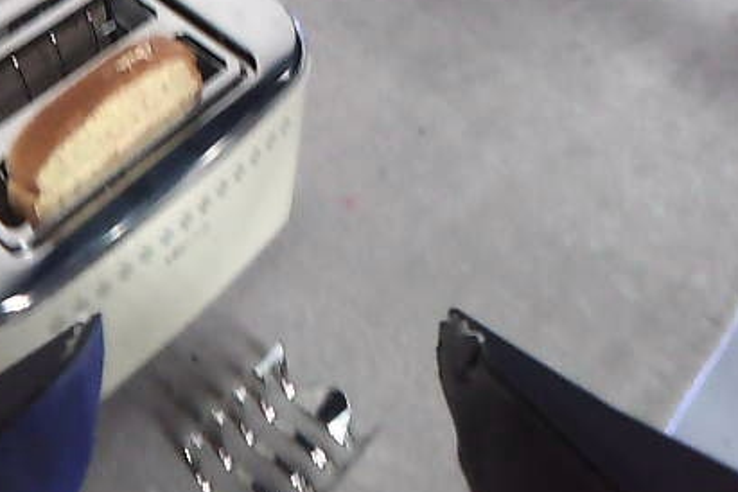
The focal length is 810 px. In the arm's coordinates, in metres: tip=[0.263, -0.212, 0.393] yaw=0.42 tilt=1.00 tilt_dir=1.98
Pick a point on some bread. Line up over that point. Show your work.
Bread: at (103, 124)
Going straight down, the gripper lands: below the image
Offset right in the image ≈ -0.074 m
Offset up in the image ≈ 0.176 m
Image right, in the arm's axes = (cos(yaw), sin(yaw)) = (cos(0.42), sin(0.42)) = (0.913, 0.408)
Image up, in the arm's axes = (-sin(yaw), cos(yaw)) = (-0.408, 0.913)
Move = offset right · image right + offset up · image up = -0.074 · (0.913, 0.408) + 0.176 · (-0.408, 0.913) = (-0.139, 0.130) m
Target = tip + move = (0.263, -0.212) + (-0.139, 0.130) = (0.124, -0.082) m
Distance to move = √((-0.139)² + 0.130²) = 0.190 m
Lined up before moving (within 0.02 m)? 0.190 ≥ 0.02, so no
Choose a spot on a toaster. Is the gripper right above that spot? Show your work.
Toaster: at (209, 230)
Going straight down, the gripper lands: below the image
Offset right in the image ≈ -0.032 m
Offset up in the image ≈ 0.185 m
Image right, in the arm's axes = (cos(yaw), sin(yaw)) = (cos(0.42), sin(0.42)) = (0.913, 0.408)
Image up, in the arm's axes = (-sin(yaw), cos(yaw)) = (-0.408, 0.913)
Move = offset right · image right + offset up · image up = -0.032 · (0.913, 0.408) + 0.185 · (-0.408, 0.913) = (-0.105, 0.156) m
Target = tip + move = (0.263, -0.212) + (-0.105, 0.156) = (0.158, -0.056) m
Distance to move = √((-0.105)² + 0.156²) = 0.188 m
Lined up (within 0.02 m)? 0.188 ≥ 0.02, so no
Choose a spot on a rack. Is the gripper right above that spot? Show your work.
Rack: at (264, 464)
Going straight down, the gripper lands: below the image
Offset right in the image ≈ -0.002 m
Offset up in the image ≈ 0.098 m
Image right, in the arm's axes = (cos(yaw), sin(yaw)) = (cos(0.42), sin(0.42)) = (0.913, 0.408)
Image up, in the arm's axes = (-sin(yaw), cos(yaw)) = (-0.408, 0.913)
Move = offset right · image right + offset up · image up = -0.002 · (0.913, 0.408) + 0.098 · (-0.408, 0.913) = (-0.042, 0.089) m
Target = tip + move = (0.263, -0.212) + (-0.042, 0.089) = (0.221, -0.123) m
Distance to move = √((-0.042)² + 0.089²) = 0.098 m
Lined up (within 0.02 m)? 0.098 ≥ 0.02, so no
